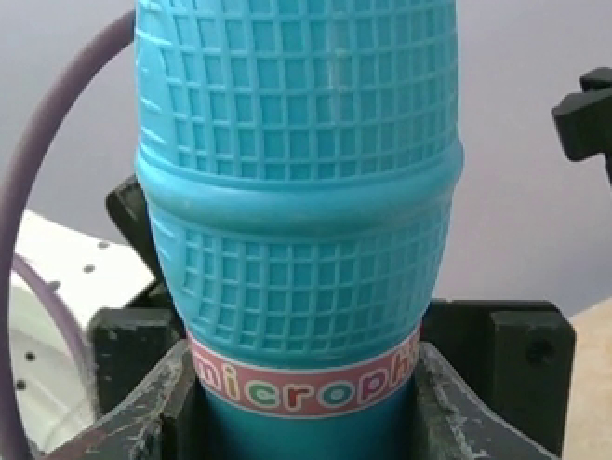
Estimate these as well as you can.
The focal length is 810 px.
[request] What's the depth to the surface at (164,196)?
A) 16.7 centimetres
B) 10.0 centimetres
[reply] B)
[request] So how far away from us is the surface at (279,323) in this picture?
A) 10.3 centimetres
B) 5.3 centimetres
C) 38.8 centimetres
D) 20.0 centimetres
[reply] A)
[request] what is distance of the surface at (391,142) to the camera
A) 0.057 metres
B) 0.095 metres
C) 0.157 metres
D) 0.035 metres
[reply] B)
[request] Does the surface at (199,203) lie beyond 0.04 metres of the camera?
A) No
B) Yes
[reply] B)
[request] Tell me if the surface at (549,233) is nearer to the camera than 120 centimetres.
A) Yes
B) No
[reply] A)
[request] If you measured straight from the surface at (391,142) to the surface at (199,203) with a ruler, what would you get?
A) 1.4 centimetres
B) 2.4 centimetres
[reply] B)
